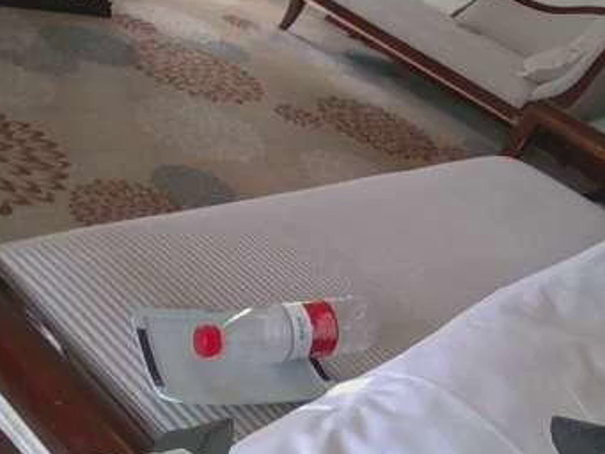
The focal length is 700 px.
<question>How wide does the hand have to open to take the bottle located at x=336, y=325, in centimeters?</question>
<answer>5.9 cm</answer>
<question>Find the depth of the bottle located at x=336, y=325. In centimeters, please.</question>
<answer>75.4 cm</answer>
